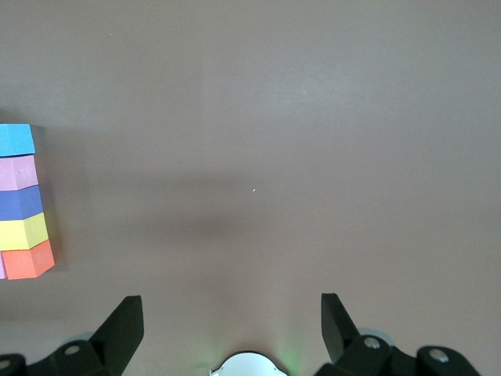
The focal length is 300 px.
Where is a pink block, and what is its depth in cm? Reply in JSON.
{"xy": [18, 171], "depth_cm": 58.9}
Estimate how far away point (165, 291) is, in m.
0.69
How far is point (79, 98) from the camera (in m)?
0.61
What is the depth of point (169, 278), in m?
0.68
